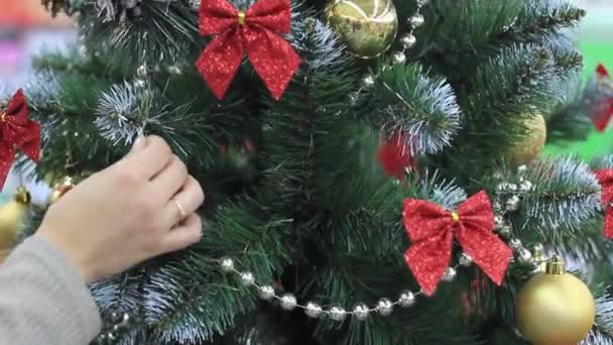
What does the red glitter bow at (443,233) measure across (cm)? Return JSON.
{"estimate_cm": 7.5}
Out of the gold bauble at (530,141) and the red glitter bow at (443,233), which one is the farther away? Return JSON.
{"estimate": "gold bauble"}
